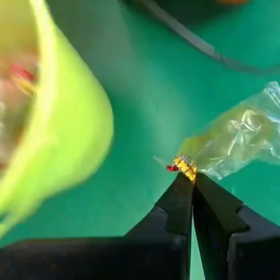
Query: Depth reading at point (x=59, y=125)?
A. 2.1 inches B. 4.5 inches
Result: B.
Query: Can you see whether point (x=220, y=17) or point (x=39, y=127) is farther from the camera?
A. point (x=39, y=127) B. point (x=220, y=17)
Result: B.
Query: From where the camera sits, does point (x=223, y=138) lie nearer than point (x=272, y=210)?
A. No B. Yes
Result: B.
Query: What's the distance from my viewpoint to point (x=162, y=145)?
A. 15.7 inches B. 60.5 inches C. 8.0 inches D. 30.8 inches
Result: C.
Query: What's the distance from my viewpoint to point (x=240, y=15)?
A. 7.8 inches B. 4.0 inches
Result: A.
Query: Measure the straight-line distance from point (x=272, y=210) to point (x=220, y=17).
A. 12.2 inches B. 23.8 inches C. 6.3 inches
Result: C.
